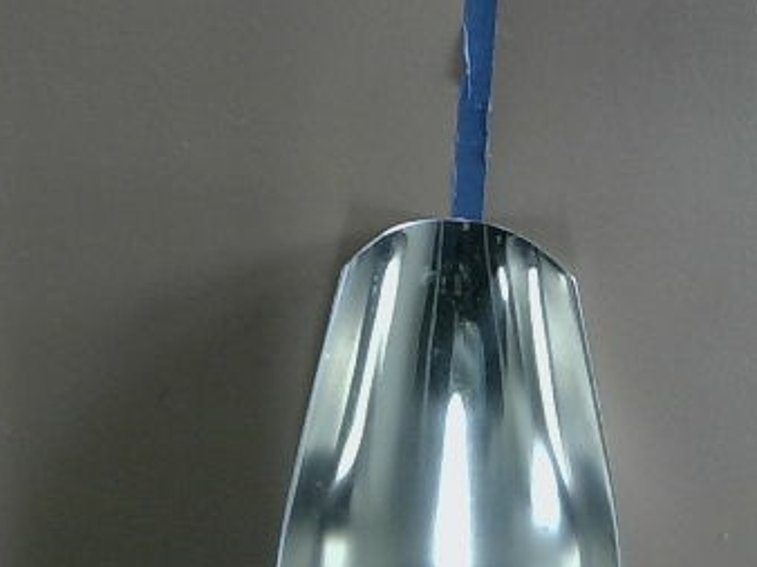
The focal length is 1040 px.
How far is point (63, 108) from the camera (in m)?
0.322
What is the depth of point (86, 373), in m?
0.324
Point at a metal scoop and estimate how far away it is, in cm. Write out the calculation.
Pixel: (449, 530)
Edges: (301, 448), (603, 448)
Size in the image = 603 - 301 = 302 px
Real size ≈ 9.0 cm
Depth = focal length × real size / size in the image = 1040 × 9.0 / 302 = 31.0 cm
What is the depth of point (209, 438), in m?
0.325
